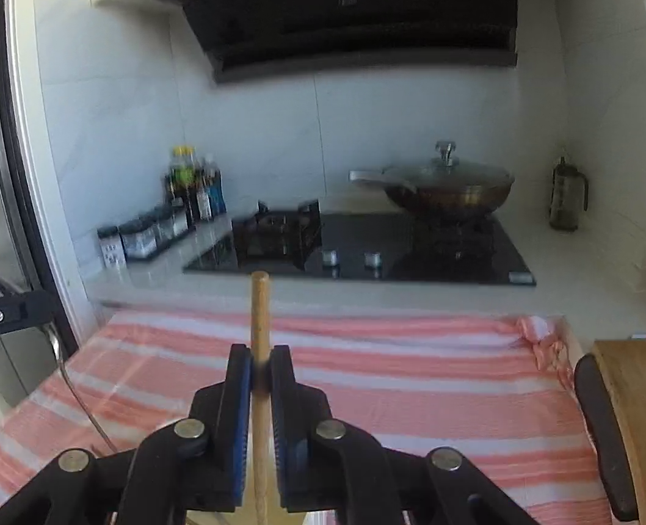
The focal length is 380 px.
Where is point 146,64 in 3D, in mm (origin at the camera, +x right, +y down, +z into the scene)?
(-517, -613, 937)

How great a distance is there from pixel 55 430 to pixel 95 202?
59.7 cm

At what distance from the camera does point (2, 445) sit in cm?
35.8

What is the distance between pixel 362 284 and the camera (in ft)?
2.30

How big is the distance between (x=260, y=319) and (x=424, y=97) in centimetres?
104.2

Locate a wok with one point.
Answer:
(447, 190)

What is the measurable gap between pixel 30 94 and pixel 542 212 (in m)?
1.40

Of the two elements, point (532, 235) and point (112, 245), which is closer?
point (112, 245)

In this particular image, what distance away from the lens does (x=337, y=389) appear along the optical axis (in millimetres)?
517

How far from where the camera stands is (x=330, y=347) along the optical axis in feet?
1.96

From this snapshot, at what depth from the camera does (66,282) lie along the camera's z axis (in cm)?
72.0

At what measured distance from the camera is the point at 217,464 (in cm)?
6.8

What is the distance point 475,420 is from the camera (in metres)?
0.44

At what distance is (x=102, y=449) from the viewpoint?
393 millimetres

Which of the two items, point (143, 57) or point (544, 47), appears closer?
point (544, 47)

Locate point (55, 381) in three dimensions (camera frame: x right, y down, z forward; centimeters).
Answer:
(-46.0, 21.8, 51.3)

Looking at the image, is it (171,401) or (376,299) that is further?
(376,299)

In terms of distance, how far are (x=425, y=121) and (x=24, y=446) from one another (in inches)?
46.82
